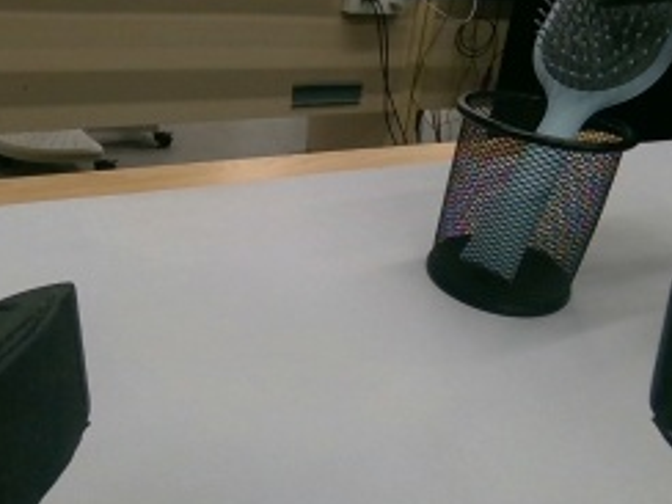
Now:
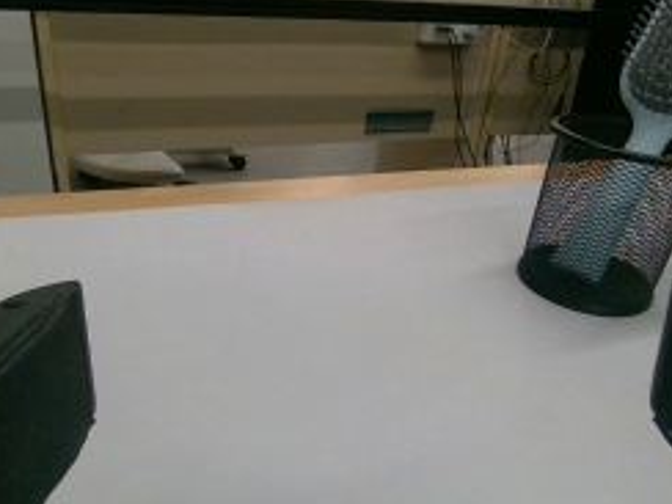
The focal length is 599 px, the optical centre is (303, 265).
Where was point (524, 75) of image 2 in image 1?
[452, 47]
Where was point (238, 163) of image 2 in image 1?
[163, 141]
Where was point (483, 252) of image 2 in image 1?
[391, 244]
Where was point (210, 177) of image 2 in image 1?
[133, 157]
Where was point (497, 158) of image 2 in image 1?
[427, 133]
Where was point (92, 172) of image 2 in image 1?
[4, 152]
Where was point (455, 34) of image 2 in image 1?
[381, 4]
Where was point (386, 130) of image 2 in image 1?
[314, 105]
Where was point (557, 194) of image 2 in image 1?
[466, 182]
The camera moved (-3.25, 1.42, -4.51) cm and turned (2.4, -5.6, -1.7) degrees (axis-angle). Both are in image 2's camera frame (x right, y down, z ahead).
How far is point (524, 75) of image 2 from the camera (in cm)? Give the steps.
Match in image 1: (452, 47)
Lens distortion: small
Corrected for the turn = (452, 47) rotated by (-2.4, 5.6, 1.7) degrees = (520, 74)
Shift in x = 520 - 524 = -4 px, too small to triangulate
Depth ≈ 165.3 cm
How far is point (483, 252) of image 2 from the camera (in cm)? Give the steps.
Match in image 1: (391, 244)
Lens distortion: small
Corrected for the turn = (391, 244) rotated by (-2.4, 5.6, 1.7) degrees = (452, 273)
Shift in x = 452 - 483 = -31 px
Pixels from centre = 452 - 303 = 149 px
Depth = (focal length * move right - pixels from centre * move ahead) / shift = (599 * (-3.25) - 149 * (-4.51)) / (-31) = (-1946.75 - (-671.99)) / (-31) = -1274.76 / (-31) = 41.1 cm
